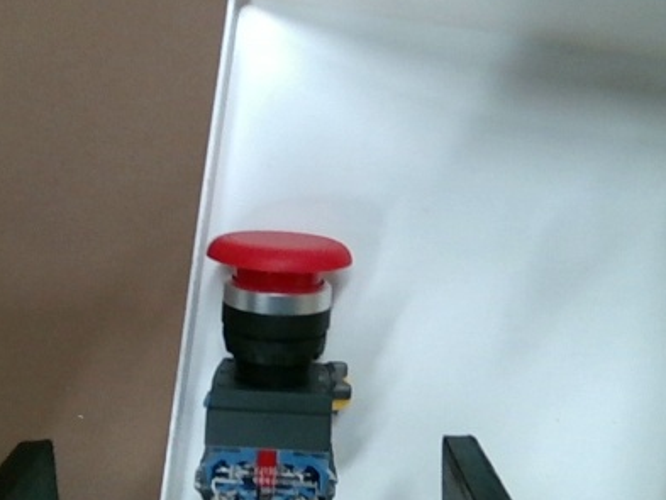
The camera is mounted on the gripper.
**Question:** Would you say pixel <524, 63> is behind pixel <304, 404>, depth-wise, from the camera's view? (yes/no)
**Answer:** Yes

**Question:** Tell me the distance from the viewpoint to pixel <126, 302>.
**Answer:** 0.35 metres

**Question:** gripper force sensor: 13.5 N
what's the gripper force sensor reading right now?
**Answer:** the gripper force sensor reads 13.5 N.

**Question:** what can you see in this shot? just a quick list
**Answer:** red push button switch, white tray, brown surface, gripper fingertips

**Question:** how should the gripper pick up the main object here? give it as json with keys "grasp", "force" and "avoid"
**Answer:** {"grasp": "close on both sides of the dark body", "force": "gentle but firm", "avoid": "pushing down on the head or squeezing the contacts at the bottom end"}

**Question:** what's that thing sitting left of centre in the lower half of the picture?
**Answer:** it's a push button switch with a red mushroom-shaped head and a dark body.

